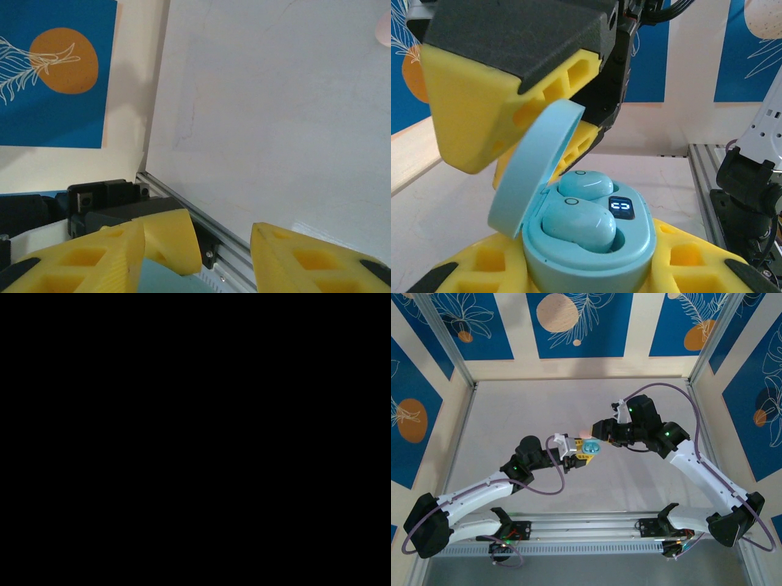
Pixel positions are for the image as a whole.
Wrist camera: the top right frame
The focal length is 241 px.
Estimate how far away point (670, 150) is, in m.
0.71
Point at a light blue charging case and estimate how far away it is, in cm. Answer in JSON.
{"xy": [593, 259], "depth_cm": 5.5}
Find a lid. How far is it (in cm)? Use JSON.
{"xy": [533, 165], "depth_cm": 5.8}
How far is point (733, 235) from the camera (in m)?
0.39
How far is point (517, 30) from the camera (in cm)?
7.0
